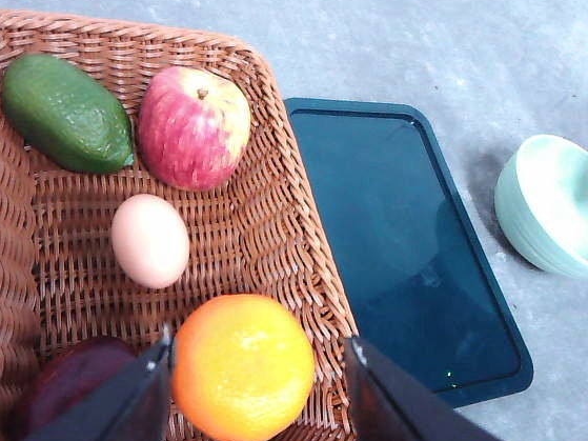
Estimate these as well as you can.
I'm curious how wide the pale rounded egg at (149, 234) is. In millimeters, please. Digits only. 43
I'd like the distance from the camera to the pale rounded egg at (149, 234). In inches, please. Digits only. 10.5
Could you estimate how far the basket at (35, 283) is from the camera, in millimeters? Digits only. 271
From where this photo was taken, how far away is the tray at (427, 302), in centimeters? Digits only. 37.6
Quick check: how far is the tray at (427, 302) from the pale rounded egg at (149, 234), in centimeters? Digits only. 22.7
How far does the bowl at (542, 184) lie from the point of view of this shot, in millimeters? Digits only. 492
